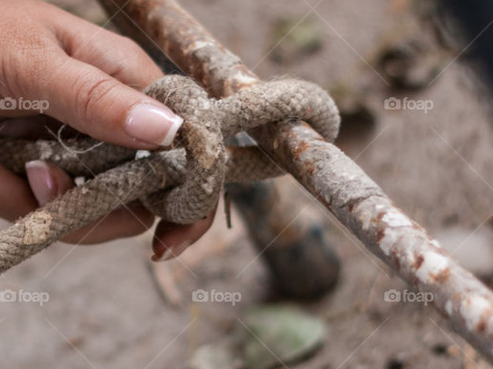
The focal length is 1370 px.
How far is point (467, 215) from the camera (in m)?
0.772
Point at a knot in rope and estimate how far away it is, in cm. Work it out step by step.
Pixel: (226, 126)
Opposite edges: (144, 200), (316, 85)
Apparent size = √((316 - 144)² + (200 - 85)²) = 207 px
Actual size ≈ 8.5 cm
Distance = focal length · actual size / apparent size = 1370 · 8.5 / 207 = 56.3 cm
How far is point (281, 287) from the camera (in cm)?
78.7
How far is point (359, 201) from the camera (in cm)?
51.7
